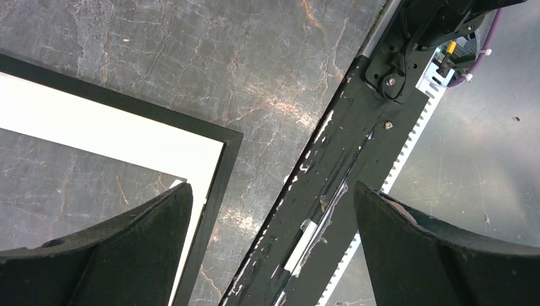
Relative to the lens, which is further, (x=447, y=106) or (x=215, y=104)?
(x=447, y=106)

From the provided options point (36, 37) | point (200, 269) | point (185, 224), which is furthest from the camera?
point (200, 269)

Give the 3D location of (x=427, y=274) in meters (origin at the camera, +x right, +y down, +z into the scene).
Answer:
(0.044, 0.034, 0.076)

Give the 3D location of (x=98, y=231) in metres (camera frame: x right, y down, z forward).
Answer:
(-0.052, 0.024, 0.085)

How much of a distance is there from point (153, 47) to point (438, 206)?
0.415 m

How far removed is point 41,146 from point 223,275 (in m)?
0.237

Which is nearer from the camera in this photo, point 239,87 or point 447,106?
point 239,87

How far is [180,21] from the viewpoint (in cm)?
29.2

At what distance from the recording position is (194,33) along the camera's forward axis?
0.297 meters

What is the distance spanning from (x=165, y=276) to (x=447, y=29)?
33.4 centimetres

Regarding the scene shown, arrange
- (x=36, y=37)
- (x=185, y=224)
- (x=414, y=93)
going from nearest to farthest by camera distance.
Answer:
1. (x=185, y=224)
2. (x=36, y=37)
3. (x=414, y=93)

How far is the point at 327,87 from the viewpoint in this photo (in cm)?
33.6

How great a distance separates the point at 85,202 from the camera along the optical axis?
0.967 ft

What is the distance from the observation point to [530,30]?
1.268 ft

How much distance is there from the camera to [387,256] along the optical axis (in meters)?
0.103

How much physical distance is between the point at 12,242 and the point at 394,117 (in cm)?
44.8

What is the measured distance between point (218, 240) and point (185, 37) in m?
0.229

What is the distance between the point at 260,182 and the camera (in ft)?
1.092

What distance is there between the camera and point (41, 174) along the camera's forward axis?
283 mm

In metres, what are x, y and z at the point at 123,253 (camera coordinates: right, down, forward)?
(-0.043, 0.029, 0.082)

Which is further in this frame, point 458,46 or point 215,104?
point 458,46

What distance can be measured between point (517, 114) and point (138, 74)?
51.2 centimetres

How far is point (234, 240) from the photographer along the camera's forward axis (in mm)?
335
